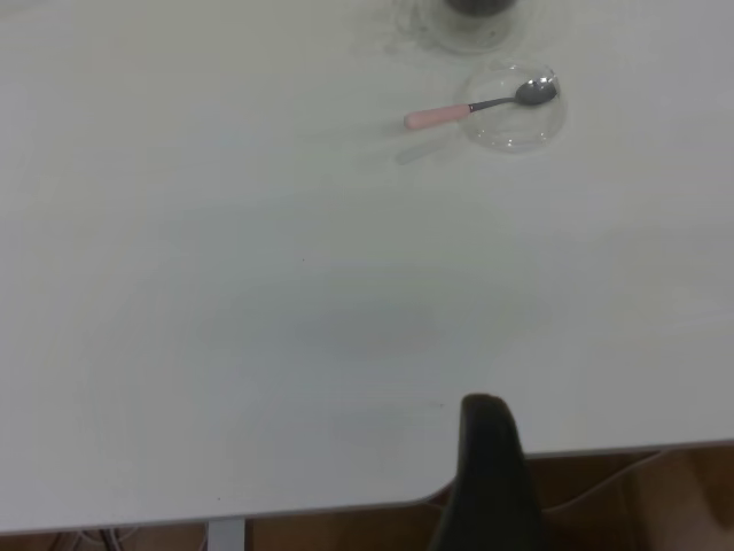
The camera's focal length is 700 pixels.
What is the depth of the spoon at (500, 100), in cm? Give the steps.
Real size ≈ 12.8 cm
Opposite edges: (405, 125), (556, 87)
Size in the image = √((556 − 405)² + (125 − 87)²) = 156 px
Distance from the camera = focal length × real size / size in the image = 700 × 12.8 / 156 = 57.4 cm
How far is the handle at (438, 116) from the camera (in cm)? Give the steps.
Real size ≈ 5.5 cm
Opposite edges: (404, 122), (470, 111)
Size in the image = √((470 − 404)² + (122 − 111)²) = 67 px
Distance from the camera = focal length × real size / size in the image = 700 × 5.5 / 67 = 57.5 cm
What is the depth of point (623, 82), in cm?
58.5
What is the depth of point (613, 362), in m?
0.479
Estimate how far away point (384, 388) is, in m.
0.472
